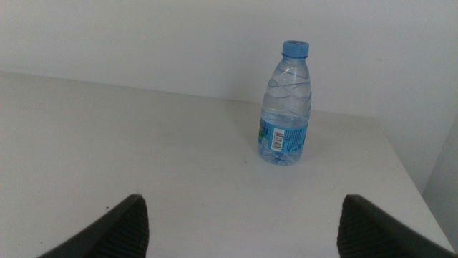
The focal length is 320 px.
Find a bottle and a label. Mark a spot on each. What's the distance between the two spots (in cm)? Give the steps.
Bottle: pixel (287, 104), depth ≈ 41.7 cm
Label: pixel (282, 139), depth ≈ 44.0 cm
Offset across the image ≈ 4.5 cm
Depth offset = 44.0 − 41.7 = 2.3 cm
Straight-line distance = √(offset across the image² + depth offset²) = √(4.5² + 2.3²) = 5.1 cm
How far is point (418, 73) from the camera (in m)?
0.585
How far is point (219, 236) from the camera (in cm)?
33.4
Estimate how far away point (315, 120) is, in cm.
62.4
